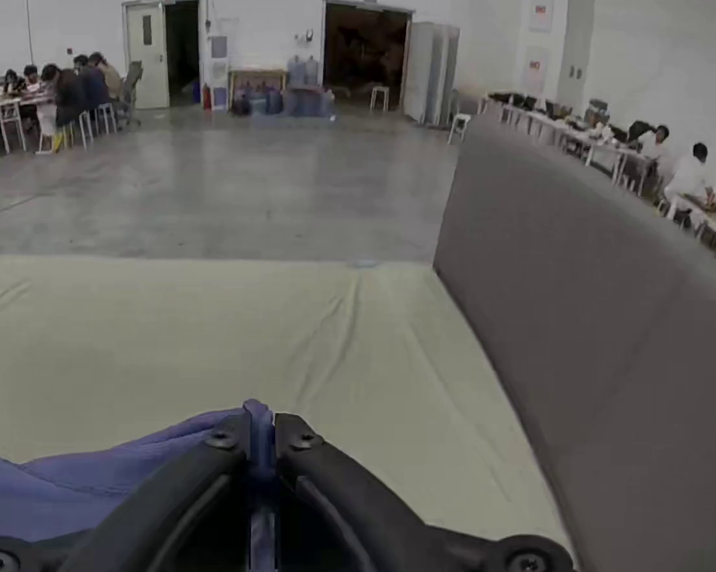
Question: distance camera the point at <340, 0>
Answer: Depth: 5144 mm.

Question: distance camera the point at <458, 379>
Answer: Depth: 841 mm.

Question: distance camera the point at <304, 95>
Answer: Depth: 5311 mm.

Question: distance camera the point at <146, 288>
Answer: Depth: 907 mm.

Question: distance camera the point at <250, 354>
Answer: Depth: 800 mm.

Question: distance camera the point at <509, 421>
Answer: Depth: 758 mm.

